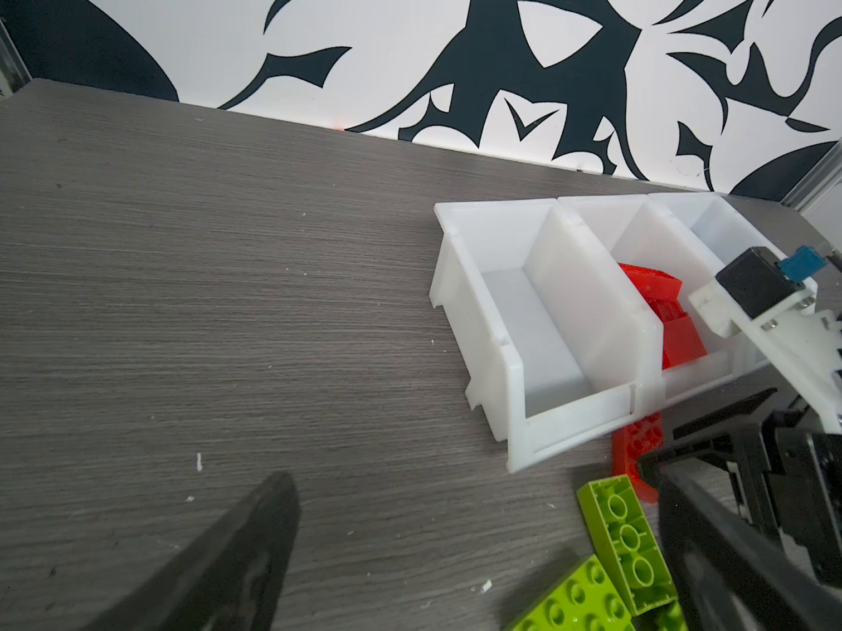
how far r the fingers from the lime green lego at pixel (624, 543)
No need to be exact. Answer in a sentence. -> I'd put it at 19 centimetres.
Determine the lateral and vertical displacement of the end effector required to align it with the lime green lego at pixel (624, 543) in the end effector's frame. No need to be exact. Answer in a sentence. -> Go 9 centimetres right and 15 centimetres down.
